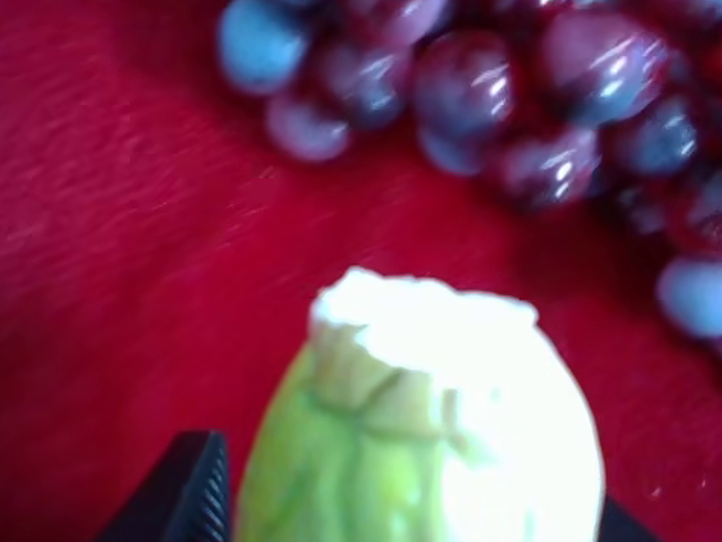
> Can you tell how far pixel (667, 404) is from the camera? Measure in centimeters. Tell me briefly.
The depth is 22.5 cm.
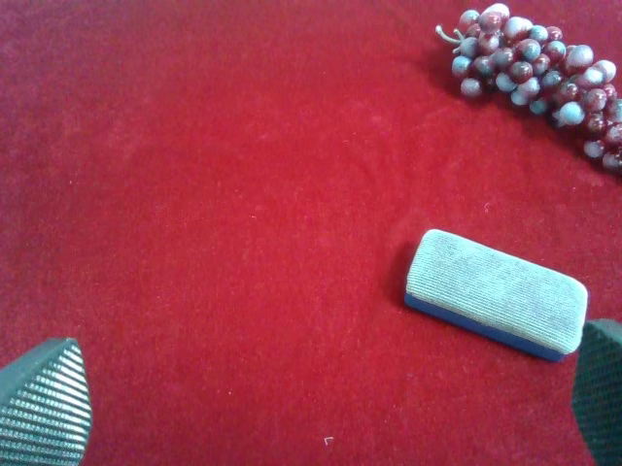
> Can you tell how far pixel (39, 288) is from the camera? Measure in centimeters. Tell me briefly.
The depth is 40.5 cm.
